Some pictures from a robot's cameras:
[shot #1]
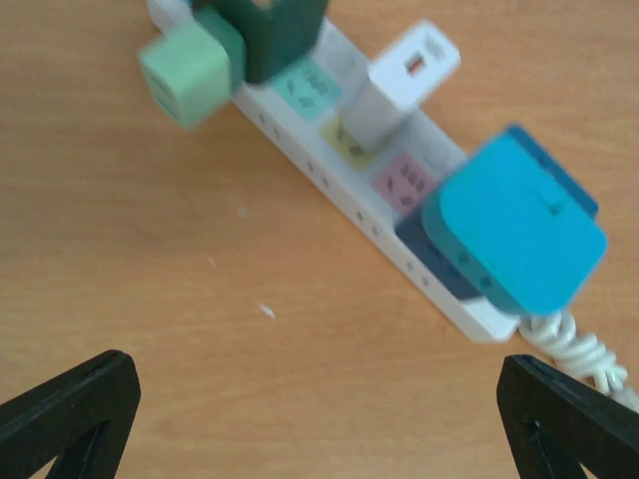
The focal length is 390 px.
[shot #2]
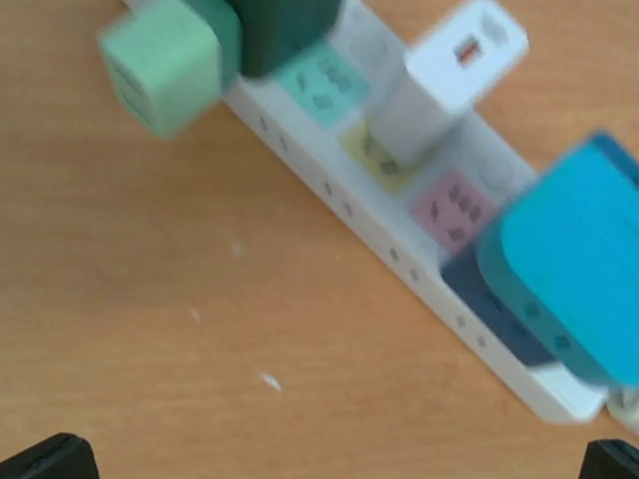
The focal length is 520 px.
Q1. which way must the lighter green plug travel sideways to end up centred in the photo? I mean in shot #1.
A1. right

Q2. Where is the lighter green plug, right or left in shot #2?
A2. left

